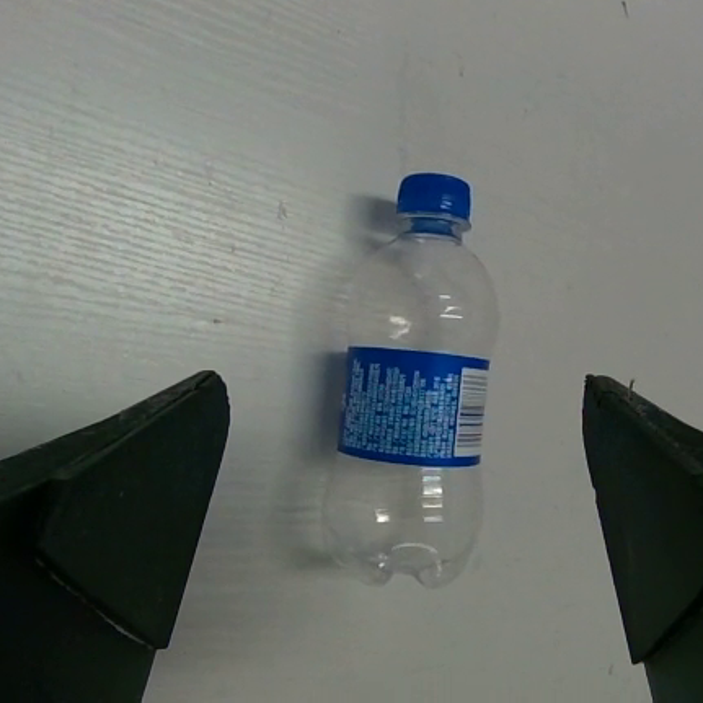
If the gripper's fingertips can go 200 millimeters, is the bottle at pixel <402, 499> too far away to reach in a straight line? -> no
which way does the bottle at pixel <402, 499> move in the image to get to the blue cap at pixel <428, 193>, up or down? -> up
